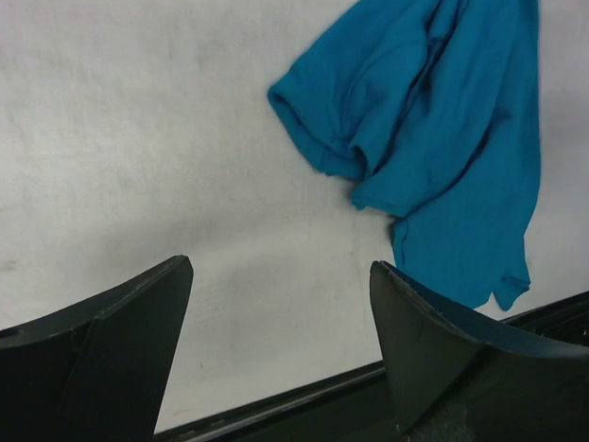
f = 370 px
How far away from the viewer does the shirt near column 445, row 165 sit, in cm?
~31.7 centimetres
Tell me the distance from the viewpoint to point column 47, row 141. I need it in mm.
~228 millimetres
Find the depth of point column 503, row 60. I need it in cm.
~33.6 centimetres
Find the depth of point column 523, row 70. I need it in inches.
~14.3 inches
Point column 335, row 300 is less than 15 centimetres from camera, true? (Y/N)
N
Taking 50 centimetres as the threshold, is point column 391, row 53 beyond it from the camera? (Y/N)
N
